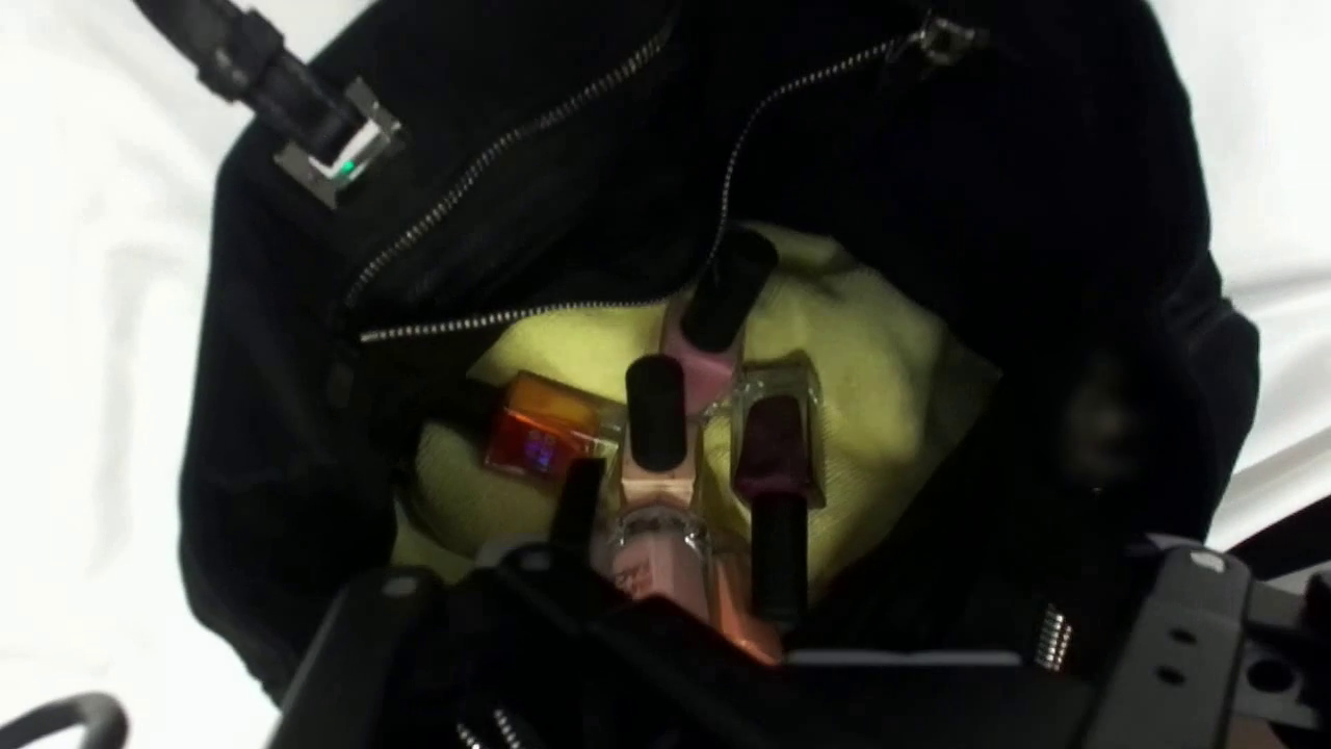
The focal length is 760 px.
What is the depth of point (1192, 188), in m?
0.16
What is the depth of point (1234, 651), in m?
0.09
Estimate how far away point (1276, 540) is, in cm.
30.3
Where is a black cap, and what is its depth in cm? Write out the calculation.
Location: (732, 282)
Edges: (695, 347), (759, 234)
Size in the image = √((759 - 695)² + (347 - 234)²) = 130 px
True size ≈ 3.9 cm
Distance from the camera = focal length · true size / size in the image = 760 · 3.9 / 130 = 22.8 cm
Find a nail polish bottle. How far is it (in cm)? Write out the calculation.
Location: (704, 320)
Edges: (685, 387), (742, 229)
Size in the image = √((742 - 685)² + (387 - 229)²) = 168 px
True size ≈ 5.1 cm
Distance from the camera = focal length · true size / size in the image = 760 · 5.1 / 168 = 23.1 cm
